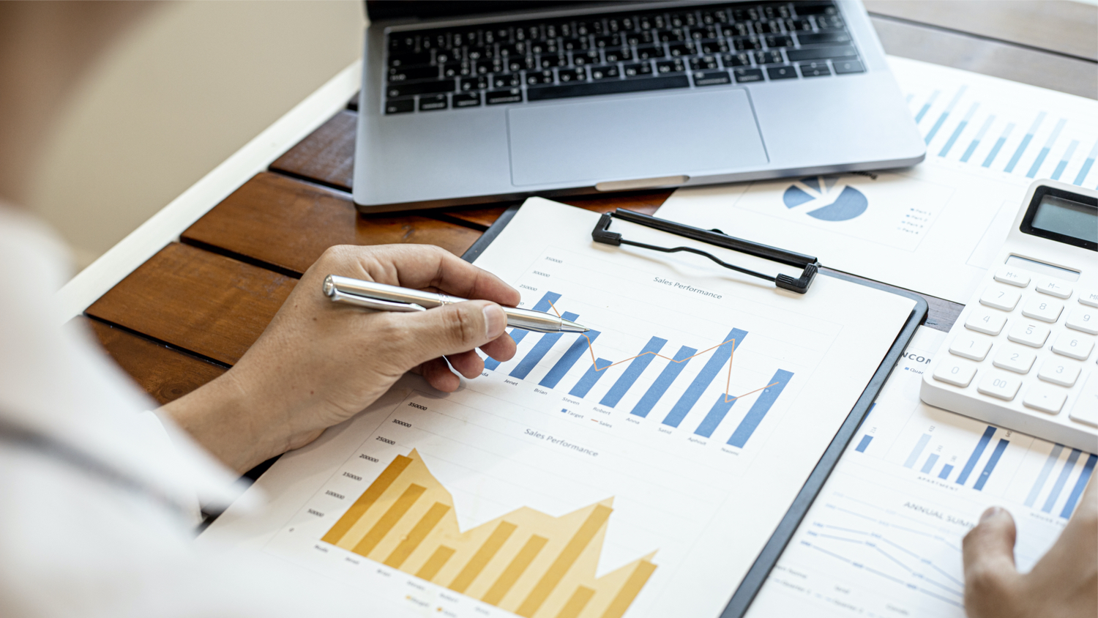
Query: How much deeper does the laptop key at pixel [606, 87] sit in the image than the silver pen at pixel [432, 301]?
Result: 13.8 cm
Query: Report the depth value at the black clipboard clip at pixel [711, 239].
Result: 54.7 cm
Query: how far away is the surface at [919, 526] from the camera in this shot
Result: 43.0 cm
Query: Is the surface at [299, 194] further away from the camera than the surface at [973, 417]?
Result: yep
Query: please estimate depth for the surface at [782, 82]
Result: 61.4 cm
